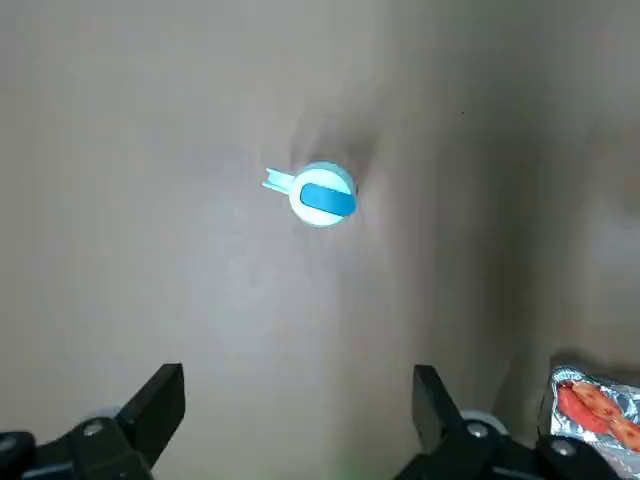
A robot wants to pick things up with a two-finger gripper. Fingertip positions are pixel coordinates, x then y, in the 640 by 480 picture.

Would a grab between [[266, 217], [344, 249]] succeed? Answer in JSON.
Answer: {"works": false, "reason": "misses"}

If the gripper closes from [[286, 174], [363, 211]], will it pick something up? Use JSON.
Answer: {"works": true}

